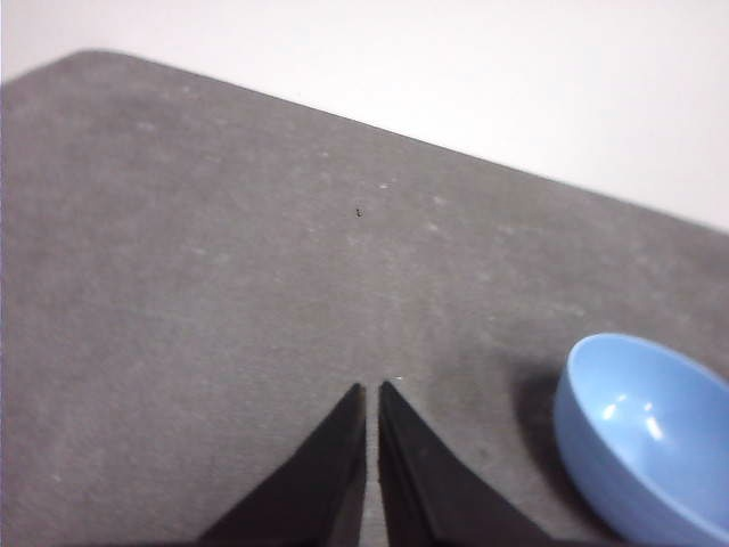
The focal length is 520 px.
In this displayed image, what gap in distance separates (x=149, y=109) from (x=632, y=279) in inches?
20.64

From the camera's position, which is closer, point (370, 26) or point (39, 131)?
point (39, 131)

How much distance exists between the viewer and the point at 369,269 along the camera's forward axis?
15.77 inches

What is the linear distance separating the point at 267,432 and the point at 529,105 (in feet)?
1.96

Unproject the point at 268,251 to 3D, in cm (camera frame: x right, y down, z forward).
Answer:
(-7.7, -1.7, 37.8)

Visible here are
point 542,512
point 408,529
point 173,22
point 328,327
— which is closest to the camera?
point 408,529

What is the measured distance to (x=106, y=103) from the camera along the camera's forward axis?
50.2 centimetres

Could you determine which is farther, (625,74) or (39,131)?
(625,74)

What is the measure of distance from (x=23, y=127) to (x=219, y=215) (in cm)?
17.9

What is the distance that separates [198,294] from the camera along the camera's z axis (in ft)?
1.03

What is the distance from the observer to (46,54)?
0.63 m

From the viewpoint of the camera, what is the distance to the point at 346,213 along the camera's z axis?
466mm

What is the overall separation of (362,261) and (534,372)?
0.495ft

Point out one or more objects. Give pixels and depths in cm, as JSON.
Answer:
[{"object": "blue bowl", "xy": [648, 440], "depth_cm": 31.7}]

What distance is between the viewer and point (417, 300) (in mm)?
386

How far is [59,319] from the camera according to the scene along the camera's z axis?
0.27 metres

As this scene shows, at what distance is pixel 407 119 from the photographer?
69.8cm

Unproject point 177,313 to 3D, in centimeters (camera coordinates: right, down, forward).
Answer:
(-11.2, 2.3, 29.7)
